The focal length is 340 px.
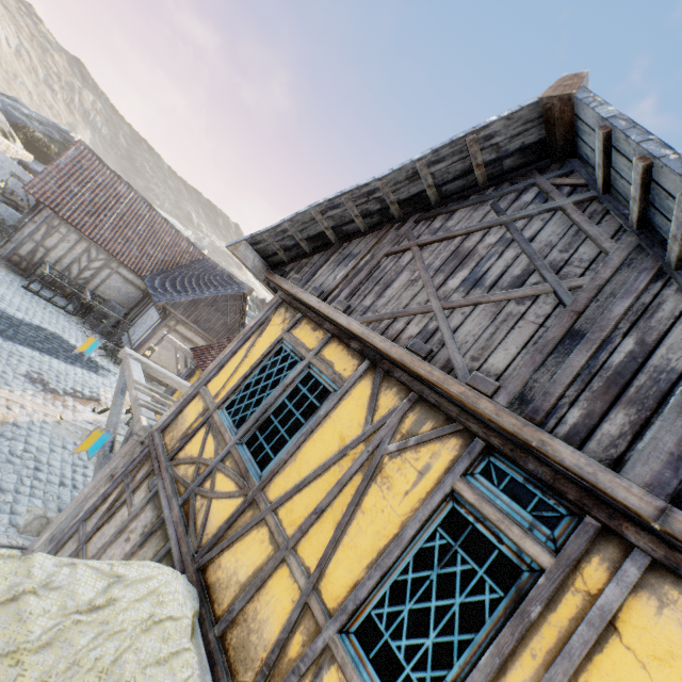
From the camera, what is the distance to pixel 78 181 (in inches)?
617

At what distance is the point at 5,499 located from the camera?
604 centimetres

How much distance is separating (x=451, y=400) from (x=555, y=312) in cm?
107

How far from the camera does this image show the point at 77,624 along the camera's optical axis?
219cm

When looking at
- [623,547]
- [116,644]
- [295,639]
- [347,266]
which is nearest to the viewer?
[623,547]

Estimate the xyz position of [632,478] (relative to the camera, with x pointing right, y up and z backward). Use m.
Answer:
(1.62, -0.77, -1.90)

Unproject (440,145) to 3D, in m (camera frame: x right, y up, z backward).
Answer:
(1.09, 2.14, -3.73)

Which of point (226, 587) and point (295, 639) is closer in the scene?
point (295, 639)

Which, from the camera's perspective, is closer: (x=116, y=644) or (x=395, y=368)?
(x=116, y=644)

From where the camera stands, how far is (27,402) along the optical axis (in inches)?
332

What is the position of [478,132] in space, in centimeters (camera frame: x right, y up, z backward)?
(144, 217, -355)

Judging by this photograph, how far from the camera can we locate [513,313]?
2.89 m

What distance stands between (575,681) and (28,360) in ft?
43.2

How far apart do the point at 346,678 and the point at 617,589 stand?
5.83ft

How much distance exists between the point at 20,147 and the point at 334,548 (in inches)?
1485

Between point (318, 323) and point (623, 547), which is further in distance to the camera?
point (318, 323)

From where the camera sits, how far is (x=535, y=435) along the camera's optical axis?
225cm

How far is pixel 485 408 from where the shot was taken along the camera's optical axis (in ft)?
8.27

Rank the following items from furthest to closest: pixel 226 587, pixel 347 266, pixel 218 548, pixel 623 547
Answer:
pixel 347 266
pixel 218 548
pixel 226 587
pixel 623 547

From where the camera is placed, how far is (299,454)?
3.55 m

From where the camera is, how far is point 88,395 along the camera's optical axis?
10695 mm

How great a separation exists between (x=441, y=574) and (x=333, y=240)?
4106 mm

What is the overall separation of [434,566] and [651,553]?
4.09ft
